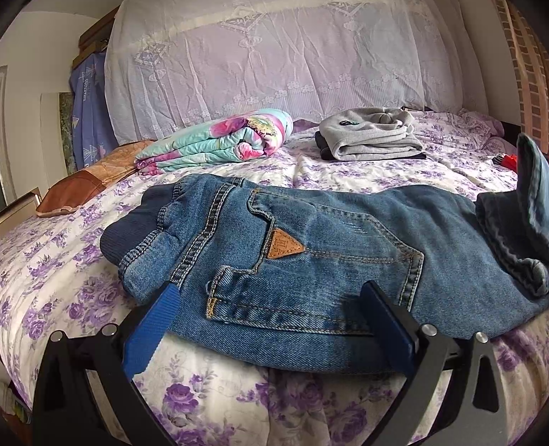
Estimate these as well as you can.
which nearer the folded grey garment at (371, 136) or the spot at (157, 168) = The folded grey garment at (371, 136).
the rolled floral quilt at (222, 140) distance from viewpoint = 511mm.
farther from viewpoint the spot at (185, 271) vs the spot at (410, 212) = The spot at (410, 212).
